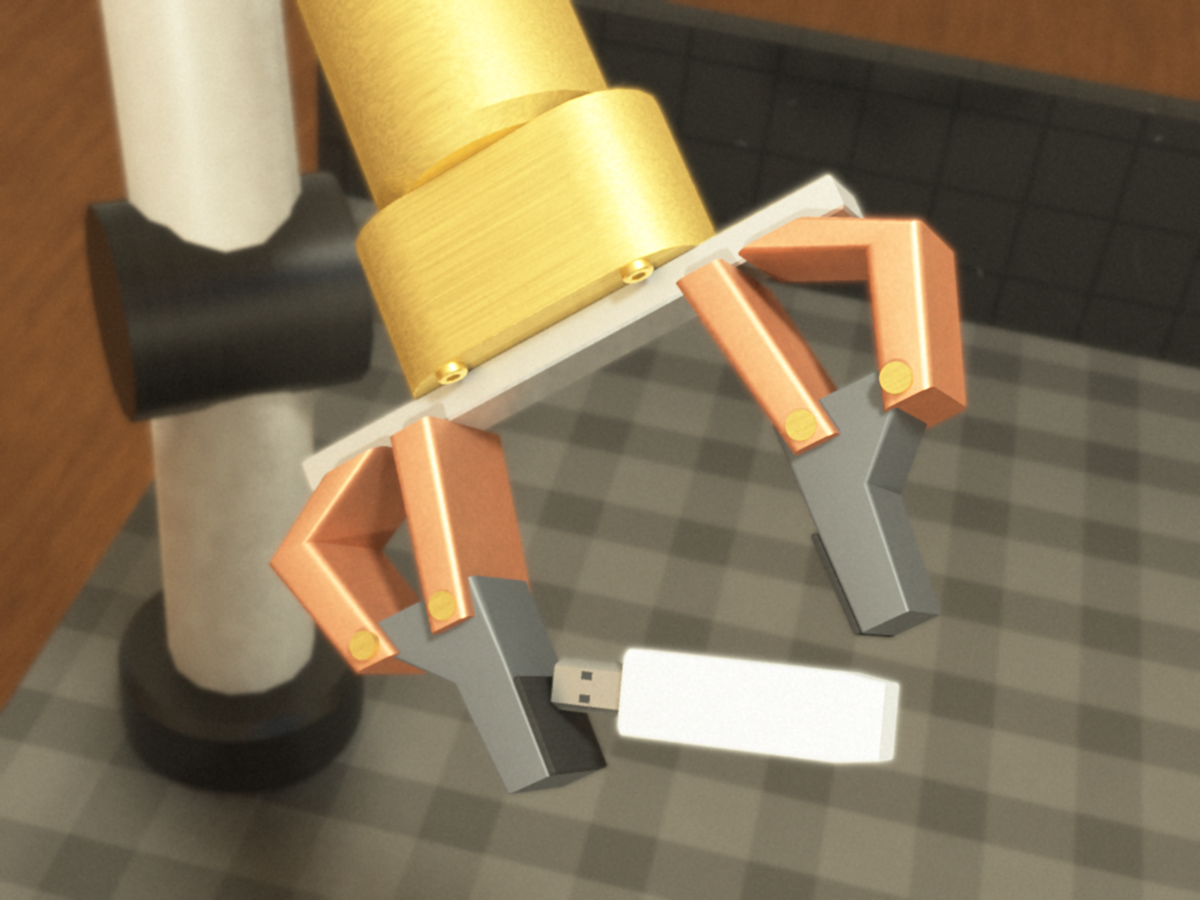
[request] Between the plug @ (736, 704) and the point at (50, 319), which is nearer the lens?
[reply] plug @ (736, 704)
[request] How distant is the plug @ (736, 704) from the point at (379, 541)? Use millimeters. Just the number.
[reply] 74
[request] Give me the range from the camera to the point at (379, 541). Use millimeters. Just the number.
[reply] 313
